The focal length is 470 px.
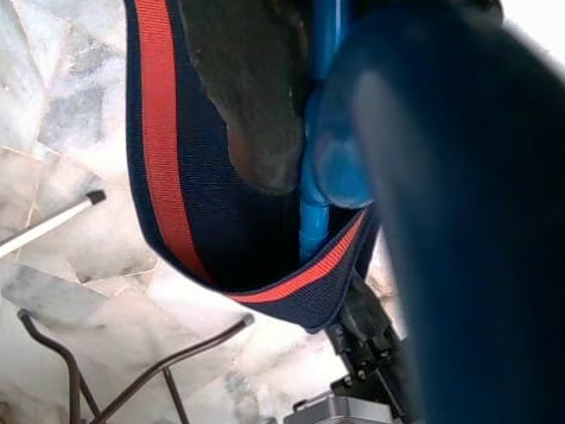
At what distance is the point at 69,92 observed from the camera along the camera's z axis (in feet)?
2.958

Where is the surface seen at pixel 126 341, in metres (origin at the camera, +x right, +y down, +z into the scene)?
(-0.411, 0.340, 1.226)

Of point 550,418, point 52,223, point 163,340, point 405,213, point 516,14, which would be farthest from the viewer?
point 163,340

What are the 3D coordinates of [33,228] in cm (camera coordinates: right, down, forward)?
(-48.9, 3.3, 91.9)

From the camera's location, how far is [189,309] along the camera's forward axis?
1.148 metres

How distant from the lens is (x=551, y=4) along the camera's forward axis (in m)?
0.780

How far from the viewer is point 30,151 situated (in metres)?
0.972

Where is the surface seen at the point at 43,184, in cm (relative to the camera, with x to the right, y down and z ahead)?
(-51.4, -5.9, 100.8)

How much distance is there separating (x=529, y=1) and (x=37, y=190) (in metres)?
1.011

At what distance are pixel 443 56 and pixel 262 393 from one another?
1327 millimetres

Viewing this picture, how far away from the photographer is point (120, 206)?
1.016 meters

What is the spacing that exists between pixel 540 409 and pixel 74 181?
1068 mm

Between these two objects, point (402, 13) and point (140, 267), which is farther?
point (140, 267)

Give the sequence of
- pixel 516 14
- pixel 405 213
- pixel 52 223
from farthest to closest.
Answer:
pixel 52 223, pixel 516 14, pixel 405 213

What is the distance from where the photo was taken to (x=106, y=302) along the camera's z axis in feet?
3.815

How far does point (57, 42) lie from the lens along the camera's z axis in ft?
2.812

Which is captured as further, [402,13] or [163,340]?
[163,340]

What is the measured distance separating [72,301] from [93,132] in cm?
47.2

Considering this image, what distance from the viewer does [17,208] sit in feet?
3.435

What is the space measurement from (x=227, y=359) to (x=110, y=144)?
624 mm

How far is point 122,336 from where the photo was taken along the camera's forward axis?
1.219 meters

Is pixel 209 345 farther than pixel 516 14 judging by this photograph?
Yes

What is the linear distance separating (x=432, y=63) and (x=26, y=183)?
1107 millimetres
